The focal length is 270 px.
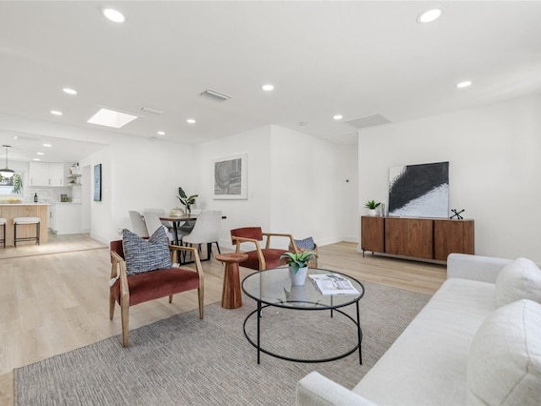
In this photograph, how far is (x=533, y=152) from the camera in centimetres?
379

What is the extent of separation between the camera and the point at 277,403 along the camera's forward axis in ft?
4.79

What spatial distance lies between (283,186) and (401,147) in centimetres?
231

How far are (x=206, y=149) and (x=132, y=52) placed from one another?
4.18 meters

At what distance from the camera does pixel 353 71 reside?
306 centimetres

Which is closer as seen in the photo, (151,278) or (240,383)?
(240,383)

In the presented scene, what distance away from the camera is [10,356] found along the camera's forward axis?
1.90 m

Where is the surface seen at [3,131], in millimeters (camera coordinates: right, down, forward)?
(-4831, -1303, 4901)

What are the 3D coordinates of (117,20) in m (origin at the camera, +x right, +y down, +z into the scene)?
(-1.25, -1.49, 2.21)

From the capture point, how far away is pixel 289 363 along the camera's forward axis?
181 centimetres

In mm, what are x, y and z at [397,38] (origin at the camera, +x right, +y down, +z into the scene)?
(1156, -1492, 2456)

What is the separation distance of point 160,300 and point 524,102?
5497mm

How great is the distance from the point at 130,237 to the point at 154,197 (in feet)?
14.8

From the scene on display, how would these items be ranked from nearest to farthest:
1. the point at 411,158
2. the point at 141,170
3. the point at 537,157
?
the point at 537,157
the point at 411,158
the point at 141,170

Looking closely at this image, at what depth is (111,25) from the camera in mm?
2278

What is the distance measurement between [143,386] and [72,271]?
335 centimetres

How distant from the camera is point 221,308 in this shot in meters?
2.73

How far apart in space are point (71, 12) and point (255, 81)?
1830 mm

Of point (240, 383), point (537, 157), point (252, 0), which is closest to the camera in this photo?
point (240, 383)

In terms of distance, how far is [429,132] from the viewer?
467cm

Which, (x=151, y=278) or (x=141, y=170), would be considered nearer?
(x=151, y=278)

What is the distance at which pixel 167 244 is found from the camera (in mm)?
2630
